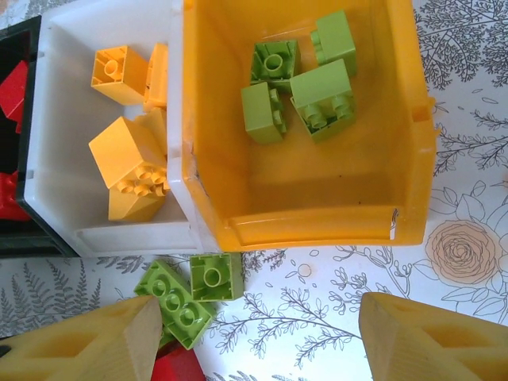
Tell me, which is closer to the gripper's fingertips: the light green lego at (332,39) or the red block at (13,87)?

The light green lego.

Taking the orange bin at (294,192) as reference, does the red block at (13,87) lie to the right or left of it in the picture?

Left.

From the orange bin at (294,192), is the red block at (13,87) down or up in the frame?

Up.

